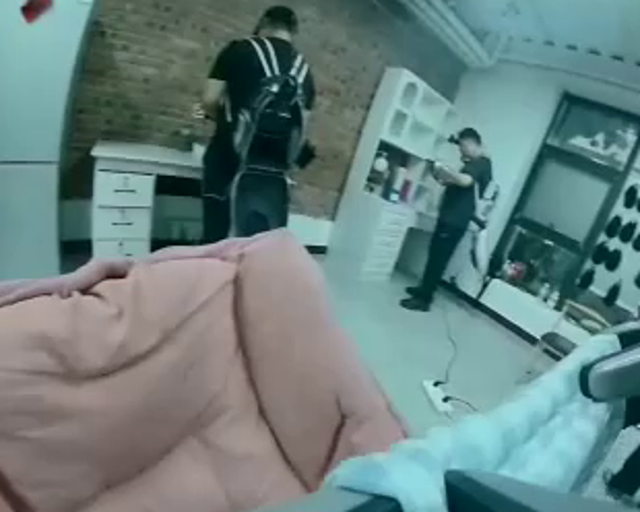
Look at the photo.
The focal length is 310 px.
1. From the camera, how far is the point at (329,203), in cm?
317.3 cm
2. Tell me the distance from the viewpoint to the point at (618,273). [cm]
205.3 cm
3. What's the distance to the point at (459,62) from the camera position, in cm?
315.1 cm
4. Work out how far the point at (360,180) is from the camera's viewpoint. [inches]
116.8 in
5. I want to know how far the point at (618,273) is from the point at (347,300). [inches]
101.2 in
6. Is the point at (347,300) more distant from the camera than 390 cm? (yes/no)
No
